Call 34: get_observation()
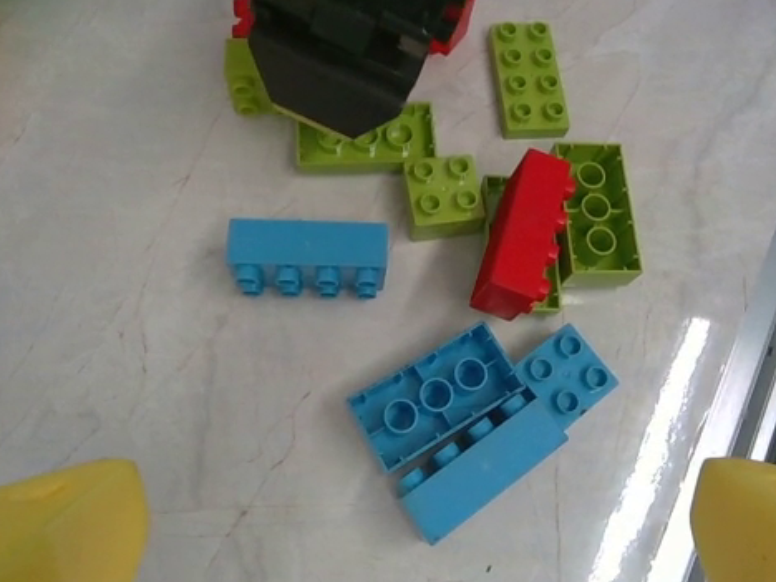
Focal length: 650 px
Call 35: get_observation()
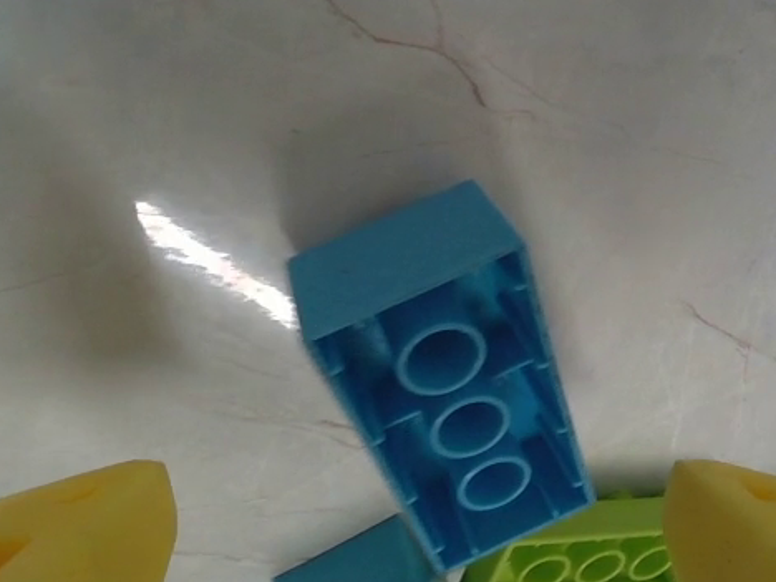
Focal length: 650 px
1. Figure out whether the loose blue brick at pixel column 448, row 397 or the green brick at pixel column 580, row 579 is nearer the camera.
the loose blue brick
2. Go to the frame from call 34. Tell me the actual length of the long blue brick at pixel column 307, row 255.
6.2 centimetres
